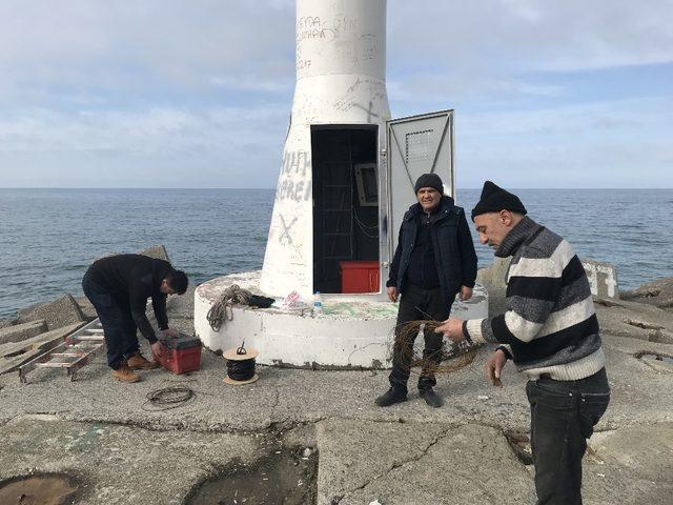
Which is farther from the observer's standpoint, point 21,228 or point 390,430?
point 21,228

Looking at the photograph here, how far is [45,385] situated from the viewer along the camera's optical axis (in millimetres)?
5691

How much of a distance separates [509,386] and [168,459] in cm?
350

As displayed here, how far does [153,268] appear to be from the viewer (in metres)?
5.60

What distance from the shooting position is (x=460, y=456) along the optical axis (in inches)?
163

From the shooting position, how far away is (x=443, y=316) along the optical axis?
4.79 m

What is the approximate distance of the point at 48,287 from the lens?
22.5m

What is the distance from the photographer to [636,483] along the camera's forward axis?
12.5ft

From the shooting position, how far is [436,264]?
4.71m

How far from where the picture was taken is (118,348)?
19.1ft

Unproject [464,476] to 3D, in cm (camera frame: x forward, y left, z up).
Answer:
(387, -97, -170)

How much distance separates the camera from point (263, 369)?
6035 mm

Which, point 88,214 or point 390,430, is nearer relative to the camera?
point 390,430

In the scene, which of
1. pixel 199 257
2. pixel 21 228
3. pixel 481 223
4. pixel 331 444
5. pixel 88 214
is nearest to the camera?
pixel 481 223

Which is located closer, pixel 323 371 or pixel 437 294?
pixel 437 294

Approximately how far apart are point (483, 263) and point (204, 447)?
87.8ft

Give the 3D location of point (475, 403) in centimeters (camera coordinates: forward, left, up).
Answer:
(509, -139, -151)

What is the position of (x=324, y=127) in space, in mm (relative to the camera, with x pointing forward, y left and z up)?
(7078, 168, 1730)

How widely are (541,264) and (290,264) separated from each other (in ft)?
15.8

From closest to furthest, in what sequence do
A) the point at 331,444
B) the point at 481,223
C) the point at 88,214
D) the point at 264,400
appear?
the point at 481,223
the point at 331,444
the point at 264,400
the point at 88,214

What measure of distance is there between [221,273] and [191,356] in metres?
20.3

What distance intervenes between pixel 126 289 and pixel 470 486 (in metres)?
4.24

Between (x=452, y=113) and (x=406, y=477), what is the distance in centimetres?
411
